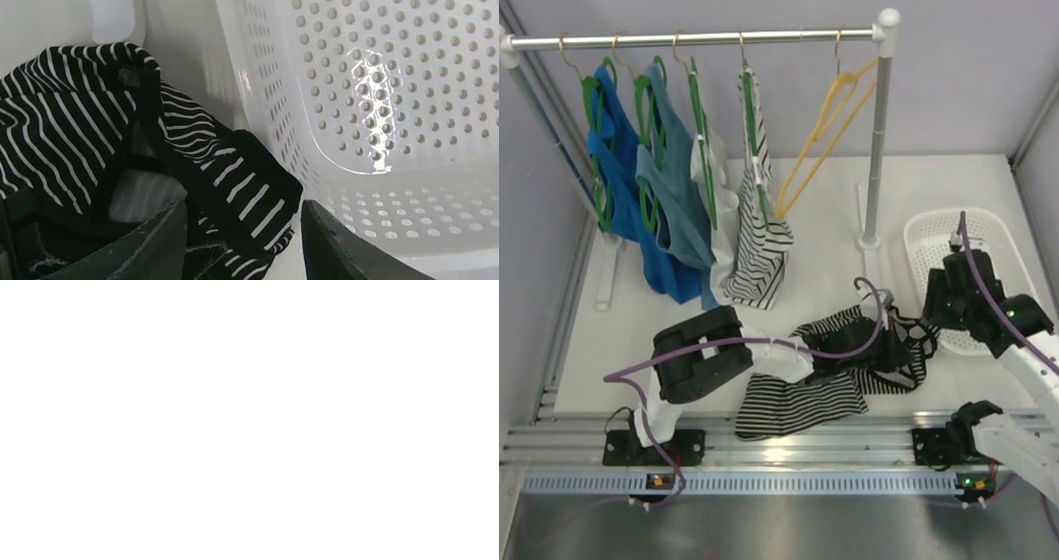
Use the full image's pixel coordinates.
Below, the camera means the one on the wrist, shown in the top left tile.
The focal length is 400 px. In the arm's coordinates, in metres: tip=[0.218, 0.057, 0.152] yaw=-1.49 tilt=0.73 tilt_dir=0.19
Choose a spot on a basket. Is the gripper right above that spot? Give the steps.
Basket: pixel (415, 57)
Where the gripper would land: (250, 184)
Error right in the picture ≈ 0.103 m
Error up in the picture ≈ 0.066 m
Picture right, in the arm's axes = (cos(yaw), sin(yaw)) = (cos(-1.49), sin(-1.49)) = (0.081, -0.997)
Picture up, in the arm's axes = (-sin(yaw), cos(yaw)) = (0.997, 0.081)
Move = error right · picture right + error up · picture up = 0.103 · (0.081, -0.997) + 0.066 · (0.997, 0.081) = (0.074, -0.097) m
Goal = tip + move = (0.218, 0.057) + (0.074, -0.097) = (0.292, -0.040) m
Distance to move = √(0.074² + (-0.097)²) = 0.122 m
Lined up (within 0.02 m)? 0.122 ≥ 0.02, so no
